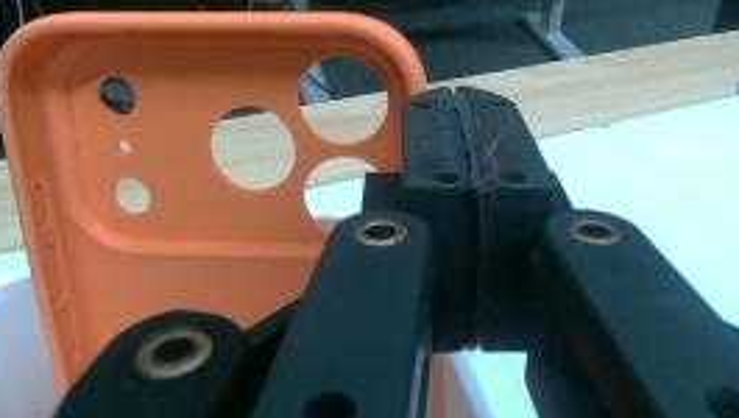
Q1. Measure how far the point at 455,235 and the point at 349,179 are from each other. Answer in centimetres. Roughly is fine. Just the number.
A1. 20

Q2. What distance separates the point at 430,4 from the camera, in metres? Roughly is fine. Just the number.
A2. 2.03

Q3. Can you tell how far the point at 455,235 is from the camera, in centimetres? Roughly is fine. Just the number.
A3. 9

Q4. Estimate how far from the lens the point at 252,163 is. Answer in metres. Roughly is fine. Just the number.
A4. 0.31

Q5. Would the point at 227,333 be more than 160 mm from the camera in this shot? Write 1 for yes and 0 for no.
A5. 0

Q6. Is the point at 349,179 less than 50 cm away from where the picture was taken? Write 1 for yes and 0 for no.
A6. 1

